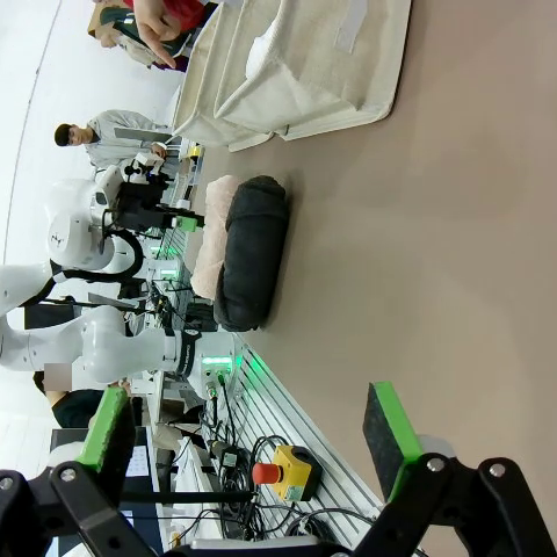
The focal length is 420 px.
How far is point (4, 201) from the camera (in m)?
4.162
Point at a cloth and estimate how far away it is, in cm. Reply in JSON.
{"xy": [221, 192], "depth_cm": 69.7}
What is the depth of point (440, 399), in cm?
27.5
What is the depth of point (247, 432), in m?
0.970
